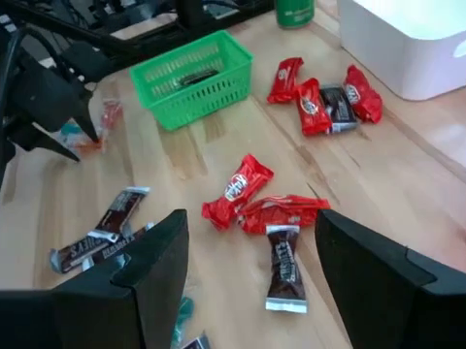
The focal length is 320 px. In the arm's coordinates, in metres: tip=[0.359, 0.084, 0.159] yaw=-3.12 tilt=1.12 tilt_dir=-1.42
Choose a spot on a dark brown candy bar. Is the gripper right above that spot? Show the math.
Dark brown candy bar: pixel (286, 292)
Where the gripper would land: (305, 346)
Error right in the picture ≈ -0.007 m
Error up in the picture ≈ 0.036 m
Picture right, in the arm's axes = (cos(yaw), sin(yaw)) = (cos(-3.12), sin(-3.12)) = (-1.000, -0.022)
Picture up, in the arm's axes = (-sin(yaw), cos(yaw)) = (0.022, -1.000)
Move = error right · picture right + error up · picture up = -0.007 · (-1.000, -0.022) + 0.036 · (0.022, -1.000) = (0.008, -0.036) m
New position = tip + move = (0.359, 0.084) + (0.008, -0.036) = (0.367, 0.048) m
Length of the move = √(0.008² + (-0.036)²) = 0.037 m
Lined up (within 0.02 m)? 0.037 ≥ 0.02, so no
